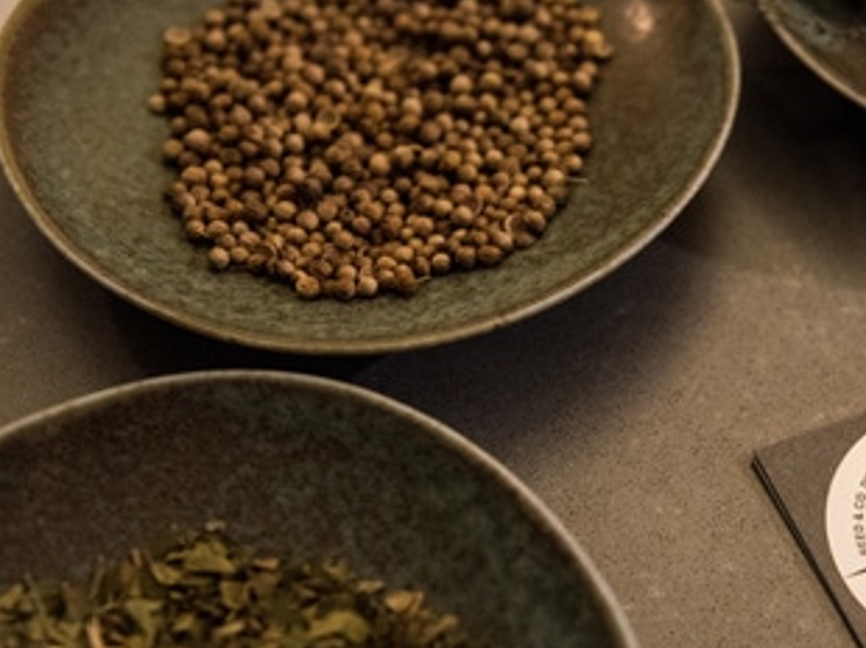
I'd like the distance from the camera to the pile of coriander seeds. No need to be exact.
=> 483 mm.
